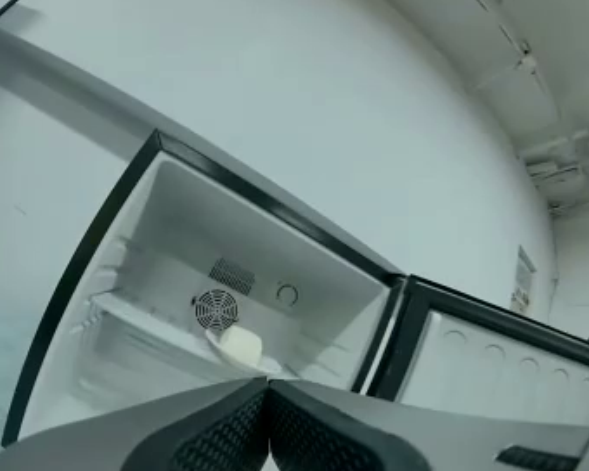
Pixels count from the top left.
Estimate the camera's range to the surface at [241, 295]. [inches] 19 inches
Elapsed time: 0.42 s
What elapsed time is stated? The stated elapsed time is 0.42 s.
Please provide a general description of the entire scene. The photo looks into an open, mostly empty refrigerator or freezer compartment with a white interior and a dark frame, its door swung out to the right. A pale object rests inside near a round vent on the back wall, and the dark, textured fingers of a gripper appear at the bottom edge. Behind the appliance are a plain pale wall and part of a ceiling.
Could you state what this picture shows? The picture shows a gripper in front of an open refrigerator or freezer compartment containing a pale object.
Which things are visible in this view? An open refrigerator or freezer compartment, its door, a shelf, vents, a pale object, gripper fingers, a wall and part of a ceiling are visible.
